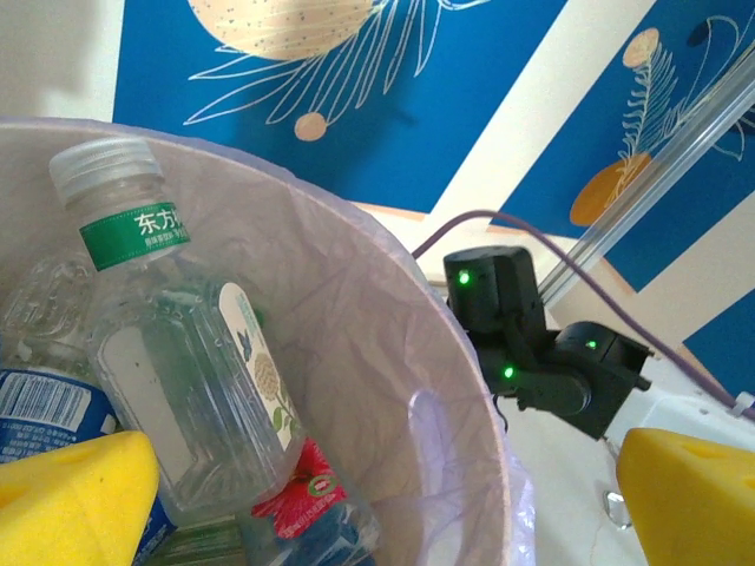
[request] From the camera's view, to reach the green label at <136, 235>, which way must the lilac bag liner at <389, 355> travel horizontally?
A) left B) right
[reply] A) left
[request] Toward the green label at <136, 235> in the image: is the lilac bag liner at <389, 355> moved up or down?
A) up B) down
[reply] A) up
